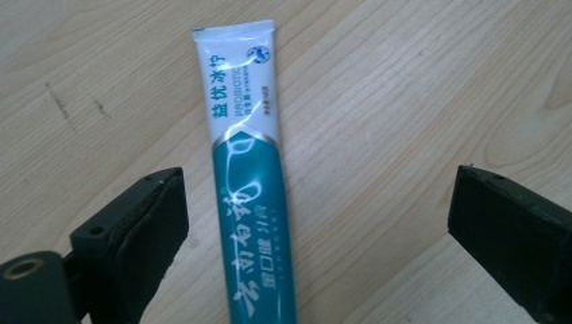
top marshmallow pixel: no top marshmallow in this image
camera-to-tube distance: 137 mm
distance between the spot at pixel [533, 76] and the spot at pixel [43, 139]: 279 mm
